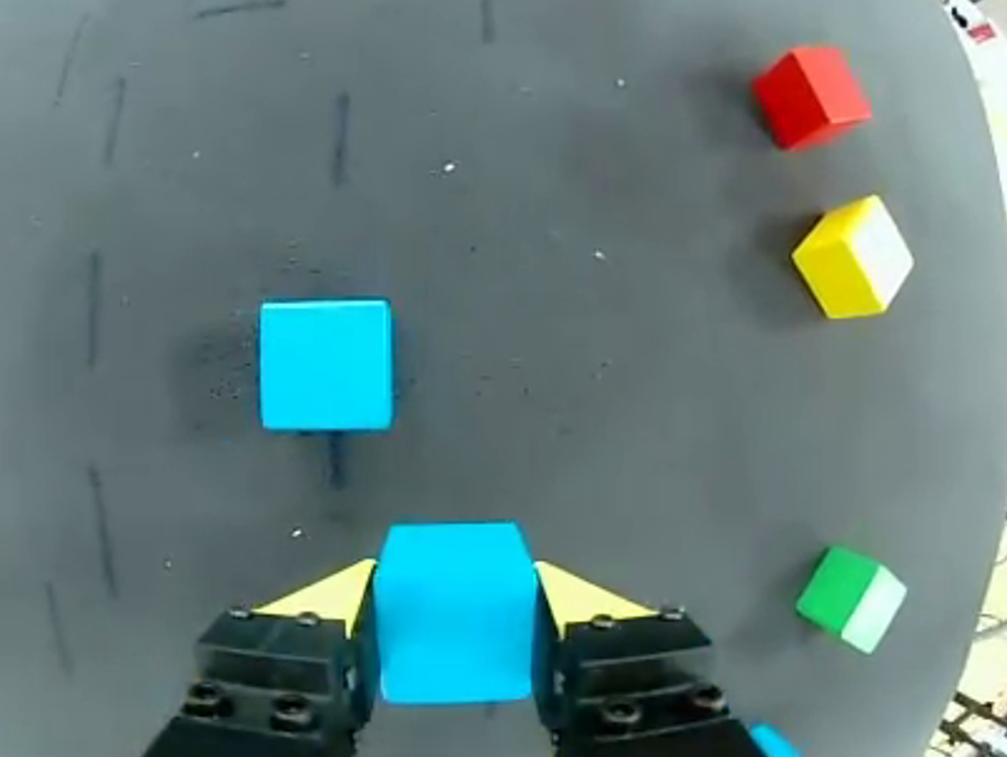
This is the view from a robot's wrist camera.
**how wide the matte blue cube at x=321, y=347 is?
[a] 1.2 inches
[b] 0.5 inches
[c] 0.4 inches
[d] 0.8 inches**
a

